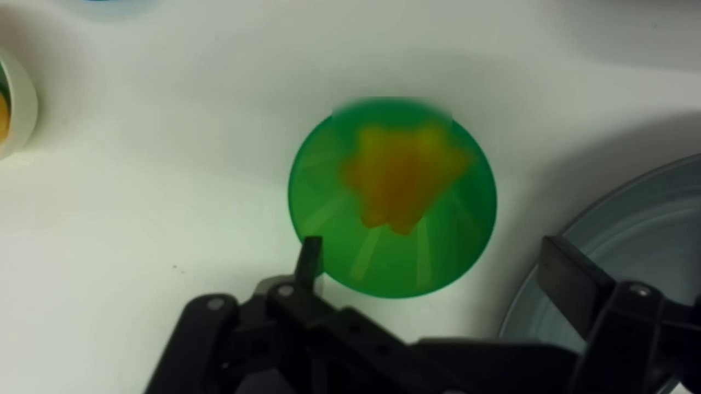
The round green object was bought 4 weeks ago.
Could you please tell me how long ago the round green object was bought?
4 weeks ago
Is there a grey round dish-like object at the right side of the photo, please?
Yes, a grey round dish-like object is partly visible on the right.
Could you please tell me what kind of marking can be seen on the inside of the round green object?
Lighter radiating stripes
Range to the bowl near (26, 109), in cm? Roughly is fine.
21
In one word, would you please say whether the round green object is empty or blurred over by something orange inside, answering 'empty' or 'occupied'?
Occupied
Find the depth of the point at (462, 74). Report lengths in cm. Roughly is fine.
22
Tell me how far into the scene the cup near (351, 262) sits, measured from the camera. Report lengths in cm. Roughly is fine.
20
